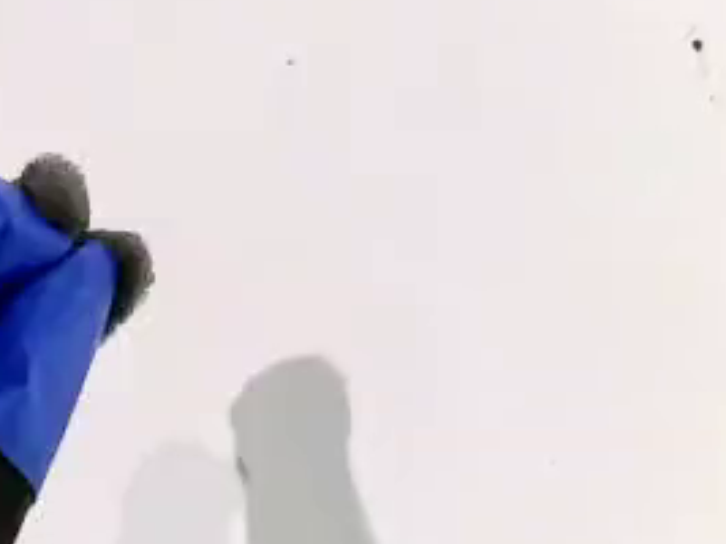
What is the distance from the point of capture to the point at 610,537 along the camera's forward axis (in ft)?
0.420

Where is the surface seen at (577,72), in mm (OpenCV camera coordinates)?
(24, -23, 143)

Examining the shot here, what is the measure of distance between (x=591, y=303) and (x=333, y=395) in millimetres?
37

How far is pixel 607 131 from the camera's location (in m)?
0.139

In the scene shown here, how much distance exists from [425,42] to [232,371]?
5.2 cm

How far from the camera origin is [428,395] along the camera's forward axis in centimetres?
14.7

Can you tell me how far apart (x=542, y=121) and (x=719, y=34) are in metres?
0.022

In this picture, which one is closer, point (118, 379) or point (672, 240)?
point (672, 240)

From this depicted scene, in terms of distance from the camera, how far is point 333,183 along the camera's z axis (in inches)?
6.53

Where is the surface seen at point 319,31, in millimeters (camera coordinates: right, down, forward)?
(-6, -35, 175)

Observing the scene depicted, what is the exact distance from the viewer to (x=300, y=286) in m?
0.165

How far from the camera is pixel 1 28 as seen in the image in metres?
0.243

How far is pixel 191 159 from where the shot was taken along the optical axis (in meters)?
0.188

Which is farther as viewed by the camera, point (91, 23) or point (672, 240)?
point (91, 23)

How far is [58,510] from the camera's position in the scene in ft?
0.622

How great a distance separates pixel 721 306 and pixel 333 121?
0.204 ft

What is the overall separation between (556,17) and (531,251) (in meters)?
0.028

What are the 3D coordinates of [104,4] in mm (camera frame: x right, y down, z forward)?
(-47, -49, 218)

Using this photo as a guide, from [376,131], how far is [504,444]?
0.046 meters

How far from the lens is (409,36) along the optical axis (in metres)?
0.163

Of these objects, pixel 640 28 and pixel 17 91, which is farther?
pixel 17 91
